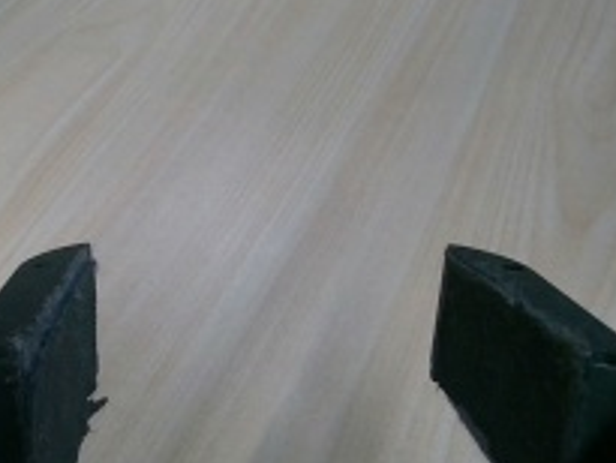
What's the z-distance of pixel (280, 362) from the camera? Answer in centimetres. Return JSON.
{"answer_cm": 16.3}
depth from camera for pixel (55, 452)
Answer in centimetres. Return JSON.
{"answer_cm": 7.8}
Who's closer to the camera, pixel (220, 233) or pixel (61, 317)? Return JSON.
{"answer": "pixel (61, 317)"}
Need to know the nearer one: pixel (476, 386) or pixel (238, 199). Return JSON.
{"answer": "pixel (476, 386)"}
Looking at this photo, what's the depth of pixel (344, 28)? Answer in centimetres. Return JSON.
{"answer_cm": 24.7}
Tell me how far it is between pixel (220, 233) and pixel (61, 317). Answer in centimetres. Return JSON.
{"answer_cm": 10.6}
